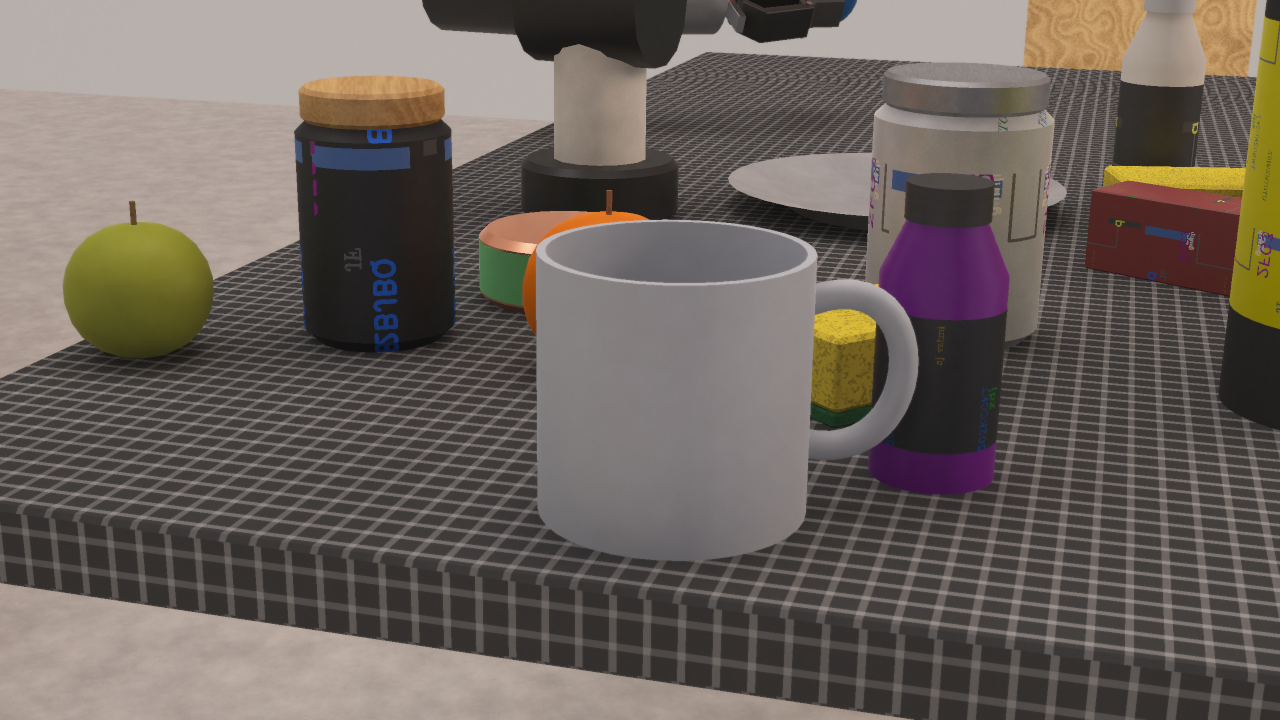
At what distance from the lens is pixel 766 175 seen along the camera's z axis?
3.490 feet

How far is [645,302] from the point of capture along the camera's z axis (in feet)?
1.625

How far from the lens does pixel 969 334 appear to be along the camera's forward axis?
55.9 centimetres

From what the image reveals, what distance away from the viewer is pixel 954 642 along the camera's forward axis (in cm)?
47.3

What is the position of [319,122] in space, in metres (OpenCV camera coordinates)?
(-0.136, -0.101, 0.701)

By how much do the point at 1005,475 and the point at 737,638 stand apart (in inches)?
5.92

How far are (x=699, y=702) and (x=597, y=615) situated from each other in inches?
53.35

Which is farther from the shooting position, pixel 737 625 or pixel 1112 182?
pixel 1112 182

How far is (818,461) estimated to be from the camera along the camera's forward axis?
60.5cm

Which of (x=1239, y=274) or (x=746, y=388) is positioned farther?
(x=1239, y=274)

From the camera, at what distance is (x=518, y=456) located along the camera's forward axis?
607 mm

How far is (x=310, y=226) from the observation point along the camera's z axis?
716 mm

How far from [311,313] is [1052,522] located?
0.343 m

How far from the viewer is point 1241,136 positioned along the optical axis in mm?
1315

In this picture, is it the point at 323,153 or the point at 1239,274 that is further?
the point at 323,153

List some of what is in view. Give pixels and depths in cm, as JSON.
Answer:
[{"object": "bottle", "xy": [1161, 89], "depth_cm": 98.8}]

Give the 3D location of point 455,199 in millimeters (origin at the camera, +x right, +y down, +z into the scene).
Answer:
(-117, -102, 1045)

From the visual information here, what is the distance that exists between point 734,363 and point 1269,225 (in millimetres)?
256
